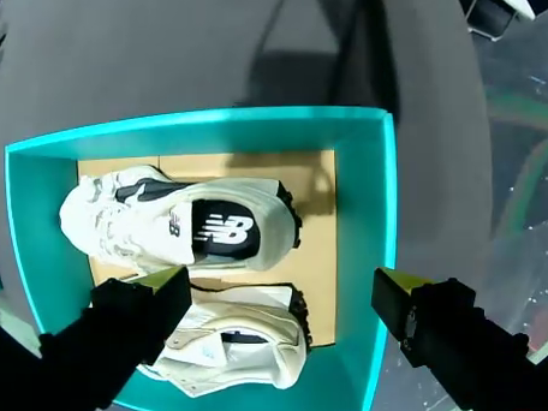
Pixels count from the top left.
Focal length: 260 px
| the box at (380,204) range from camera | 17 centimeters |
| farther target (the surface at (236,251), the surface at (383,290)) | The surface at (236,251) |
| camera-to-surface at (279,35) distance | 27 centimeters |
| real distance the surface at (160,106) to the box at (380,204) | 28 centimeters |
